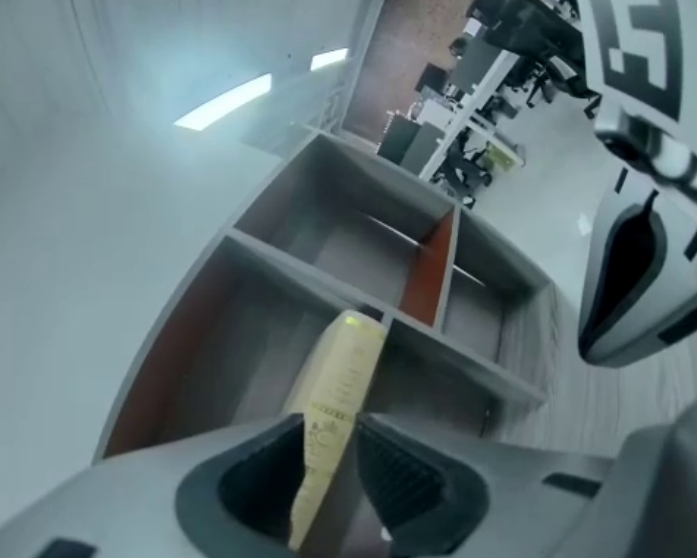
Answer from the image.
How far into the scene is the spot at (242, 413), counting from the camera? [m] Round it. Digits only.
0.27
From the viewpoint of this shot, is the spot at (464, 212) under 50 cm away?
yes
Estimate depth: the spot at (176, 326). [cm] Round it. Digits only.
20
